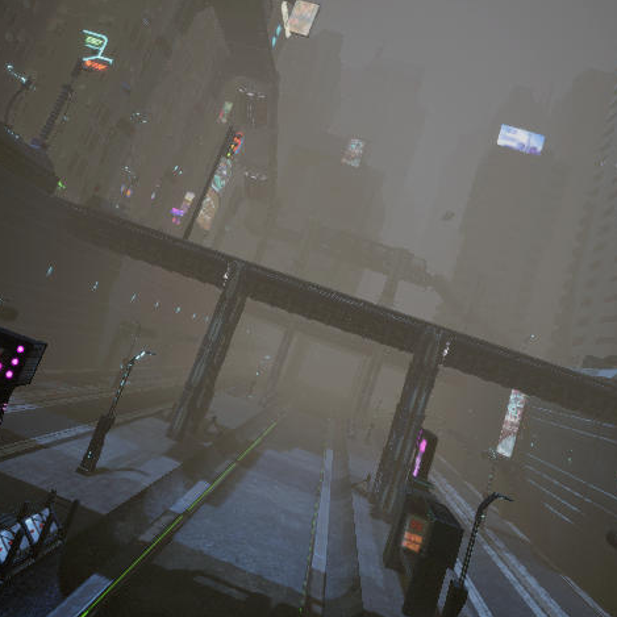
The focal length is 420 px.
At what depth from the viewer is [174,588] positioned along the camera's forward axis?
15372 millimetres

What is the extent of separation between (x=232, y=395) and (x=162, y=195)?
81.2 feet

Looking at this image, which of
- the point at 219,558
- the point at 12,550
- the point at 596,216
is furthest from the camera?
the point at 596,216

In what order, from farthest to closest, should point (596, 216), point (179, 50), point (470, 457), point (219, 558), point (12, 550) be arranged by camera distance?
point (596, 216) → point (179, 50) → point (470, 457) → point (219, 558) → point (12, 550)

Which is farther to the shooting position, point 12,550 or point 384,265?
point 384,265

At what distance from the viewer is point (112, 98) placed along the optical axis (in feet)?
139

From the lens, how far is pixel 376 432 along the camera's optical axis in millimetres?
56162

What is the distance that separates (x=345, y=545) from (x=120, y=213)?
100 feet

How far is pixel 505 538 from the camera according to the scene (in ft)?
103

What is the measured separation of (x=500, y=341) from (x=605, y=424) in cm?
4698

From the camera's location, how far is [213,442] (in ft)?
98.1

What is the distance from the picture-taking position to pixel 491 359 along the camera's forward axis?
86.1ft

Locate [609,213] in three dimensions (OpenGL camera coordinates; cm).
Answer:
(4761, 1510, -6426)

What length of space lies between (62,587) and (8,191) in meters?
21.0

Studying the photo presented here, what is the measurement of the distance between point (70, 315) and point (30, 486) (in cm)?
1999

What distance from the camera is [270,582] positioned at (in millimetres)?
17780

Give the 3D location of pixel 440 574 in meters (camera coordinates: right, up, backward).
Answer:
(5.04, -10.04, -16.61)

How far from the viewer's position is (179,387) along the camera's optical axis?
148ft

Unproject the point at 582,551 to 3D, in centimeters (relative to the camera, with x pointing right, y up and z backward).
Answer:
(1749, -1540, -2745)

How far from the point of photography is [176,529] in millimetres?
19034

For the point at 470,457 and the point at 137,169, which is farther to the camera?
the point at 137,169

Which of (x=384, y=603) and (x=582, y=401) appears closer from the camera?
(x=384, y=603)

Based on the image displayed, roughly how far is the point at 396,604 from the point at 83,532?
11.9 meters
